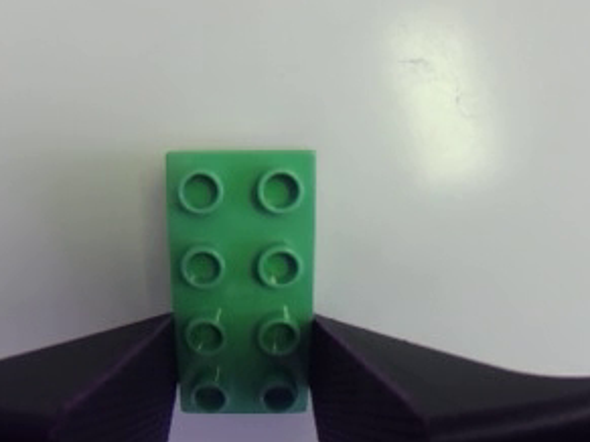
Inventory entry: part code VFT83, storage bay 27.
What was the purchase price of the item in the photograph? The photograph cannot show that.
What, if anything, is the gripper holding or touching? A green toy brick.
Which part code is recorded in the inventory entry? VFT83.
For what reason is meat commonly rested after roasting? Resting allows the meat to retain more of its juices when it is carved.
Pick the farther one: point (325, 268) or point (165, 351). Point (325, 268).
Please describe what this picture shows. A green toy building brick with eight round studs is positioned between two dark gripper fingers above a plain white surface.
